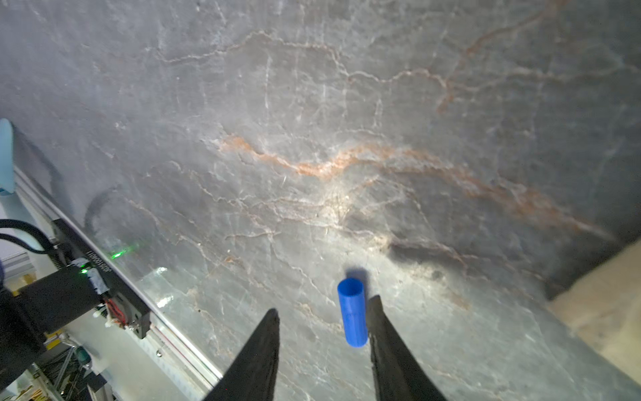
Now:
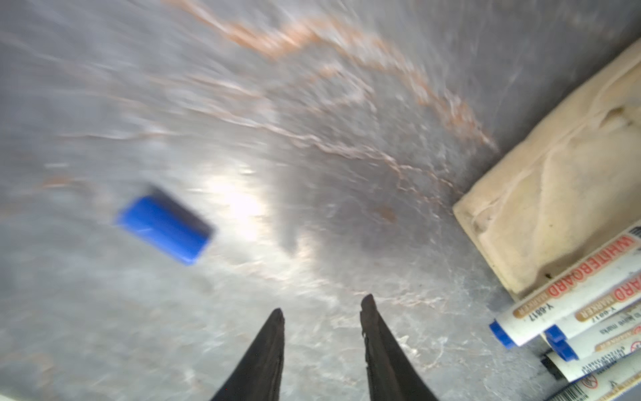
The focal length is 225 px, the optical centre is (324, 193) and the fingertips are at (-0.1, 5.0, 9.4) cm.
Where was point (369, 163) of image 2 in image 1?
[426, 252]
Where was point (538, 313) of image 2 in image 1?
out of view
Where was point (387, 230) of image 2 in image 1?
[462, 317]
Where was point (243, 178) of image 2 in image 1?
[323, 262]
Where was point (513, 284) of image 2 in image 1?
out of view
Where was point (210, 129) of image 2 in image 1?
[296, 229]
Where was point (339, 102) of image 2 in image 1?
[384, 203]
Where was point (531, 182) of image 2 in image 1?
out of view
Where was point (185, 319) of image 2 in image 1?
[300, 355]
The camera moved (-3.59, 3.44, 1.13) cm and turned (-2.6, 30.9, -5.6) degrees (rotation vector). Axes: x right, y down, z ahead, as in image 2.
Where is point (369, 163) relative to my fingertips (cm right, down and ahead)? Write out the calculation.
Same point in image 1: (426, 252)
Lens distortion: small
Corrected for the turn = (426, 252) rotated by (2.6, -30.9, 5.6) degrees = (293, 240)
Shift in y = 240 - 163 = 77 px
Pixels from centre = 240 - 193 = 47 px
Depth = (focal length * move down - pixels from centre * move ahead) / shift = (225 * 3.44 - 47 * 1.13) / 77 = (774 - 53.11) / 77 = 720.89 / 77 = 9.4 cm
Right of the camera = (x - centre x) * depth / focal length = (369 - 324) * 9.4 / 225 = 1.9 cm
Down from the camera = (y - centre y) * depth / focal length = (163 - 193) * 9.4 / 225 = -1.3 cm
From the fingertips = (right, down, depth) - fingertips = (1.9, -1.3, 9.4) - (-0.1, 5.0, 9.4) = (2.0, -6.3, 0.0) cm
If I closed now, would that point be between the fingertips? no
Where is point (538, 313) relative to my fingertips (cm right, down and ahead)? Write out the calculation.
Same point in image 1: out of view, so can't triangulate
Estimated depth: about 11.2 cm
Right of the camera: about 10.7 cm
Down from the camera: about 5.6 cm
From the fingertips = (right, down, depth) - fingertips = (10.7, 5.6, 11.2) - (-0.1, 5.0, 9.4) = (10.8, 0.6, 1.8) cm
If I closed now, would that point be between the fingertips? no
